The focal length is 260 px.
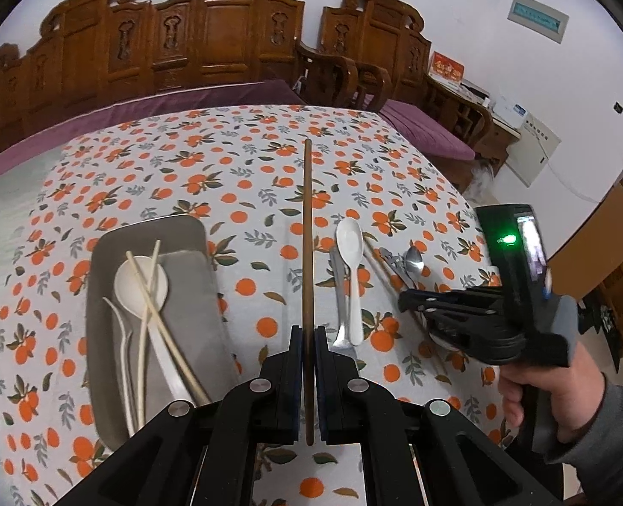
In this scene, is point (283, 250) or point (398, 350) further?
point (283, 250)

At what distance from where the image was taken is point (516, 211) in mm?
136

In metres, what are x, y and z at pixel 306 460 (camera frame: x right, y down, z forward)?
(-0.004, 0.175, 0.171)

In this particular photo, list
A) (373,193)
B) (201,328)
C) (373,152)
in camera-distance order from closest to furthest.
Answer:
(201,328) < (373,193) < (373,152)

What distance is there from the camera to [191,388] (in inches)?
7.15

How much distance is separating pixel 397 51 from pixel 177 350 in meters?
1.649

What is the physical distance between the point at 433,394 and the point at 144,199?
441mm

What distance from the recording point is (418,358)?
25.2 cm

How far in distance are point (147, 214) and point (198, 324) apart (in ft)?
0.588

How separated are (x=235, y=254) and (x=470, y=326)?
9.54 inches

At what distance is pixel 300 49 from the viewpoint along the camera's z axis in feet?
2.989

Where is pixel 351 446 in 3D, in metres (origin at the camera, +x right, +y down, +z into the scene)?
(0.037, 0.171, 0.185)

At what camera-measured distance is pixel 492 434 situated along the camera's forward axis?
20.0 cm

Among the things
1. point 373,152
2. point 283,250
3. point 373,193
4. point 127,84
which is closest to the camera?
point 283,250

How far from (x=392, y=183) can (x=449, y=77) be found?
4.969ft

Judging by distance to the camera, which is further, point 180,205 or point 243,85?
point 243,85

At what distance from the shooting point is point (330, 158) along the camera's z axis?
0.460m

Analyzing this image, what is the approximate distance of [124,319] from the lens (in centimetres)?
20.0

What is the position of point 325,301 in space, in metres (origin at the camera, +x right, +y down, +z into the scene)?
(0.015, 0.051, 0.275)

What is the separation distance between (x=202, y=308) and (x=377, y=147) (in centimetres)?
48.9

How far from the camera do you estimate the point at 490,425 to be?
0.681ft

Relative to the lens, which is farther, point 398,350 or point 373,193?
point 373,193

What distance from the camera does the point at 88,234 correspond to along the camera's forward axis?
25.8cm
